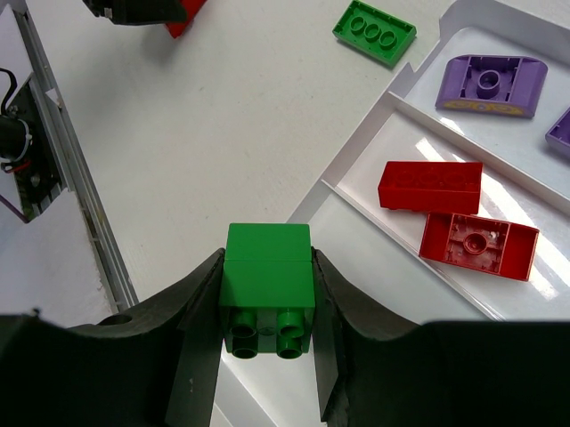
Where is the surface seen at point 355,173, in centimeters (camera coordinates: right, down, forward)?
(5.8, -3.8, 28.9)

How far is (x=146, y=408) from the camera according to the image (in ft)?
0.209

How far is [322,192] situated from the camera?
0.940ft

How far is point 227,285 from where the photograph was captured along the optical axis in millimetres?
120

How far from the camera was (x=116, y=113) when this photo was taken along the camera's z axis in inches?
17.99

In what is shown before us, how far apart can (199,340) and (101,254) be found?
16.36 inches

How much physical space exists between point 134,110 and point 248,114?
178 mm

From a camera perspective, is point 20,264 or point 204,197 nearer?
point 204,197

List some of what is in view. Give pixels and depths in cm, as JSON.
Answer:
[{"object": "white tray", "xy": [356, 200], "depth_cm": 28.7}, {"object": "green lego", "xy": [267, 281], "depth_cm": 12.0}]

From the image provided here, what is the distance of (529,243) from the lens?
0.668ft

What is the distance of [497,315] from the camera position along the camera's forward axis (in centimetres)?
23.2

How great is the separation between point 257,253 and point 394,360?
0.088m

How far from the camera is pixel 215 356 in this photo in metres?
0.113

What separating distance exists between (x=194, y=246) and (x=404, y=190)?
22.7cm

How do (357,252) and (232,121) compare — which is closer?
(357,252)

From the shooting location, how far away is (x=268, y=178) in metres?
0.333

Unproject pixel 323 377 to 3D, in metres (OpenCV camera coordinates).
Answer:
(0.010, 0.041, 0.090)

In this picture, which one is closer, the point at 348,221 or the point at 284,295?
the point at 284,295
